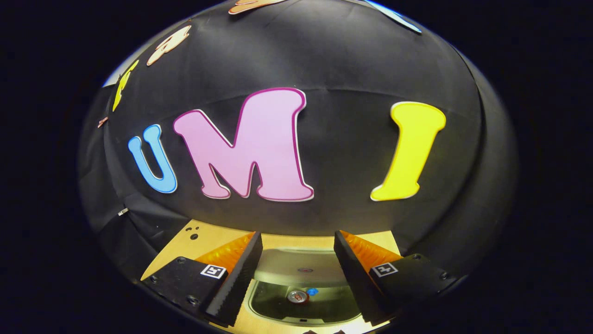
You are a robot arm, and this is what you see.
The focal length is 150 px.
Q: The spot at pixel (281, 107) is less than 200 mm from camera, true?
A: no
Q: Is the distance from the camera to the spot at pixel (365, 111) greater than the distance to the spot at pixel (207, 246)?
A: no
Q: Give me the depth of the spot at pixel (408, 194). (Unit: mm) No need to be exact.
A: 328 mm
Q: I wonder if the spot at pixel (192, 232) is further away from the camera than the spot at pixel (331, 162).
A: yes
